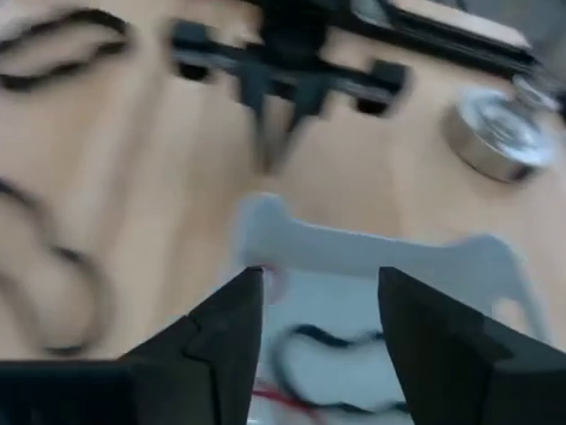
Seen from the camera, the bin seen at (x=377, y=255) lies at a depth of 26.8 cm.
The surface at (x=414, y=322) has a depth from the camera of 8.1 cm.
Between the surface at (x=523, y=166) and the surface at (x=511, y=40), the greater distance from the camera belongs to the surface at (x=511, y=40).
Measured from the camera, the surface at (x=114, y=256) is 25.2 cm away.
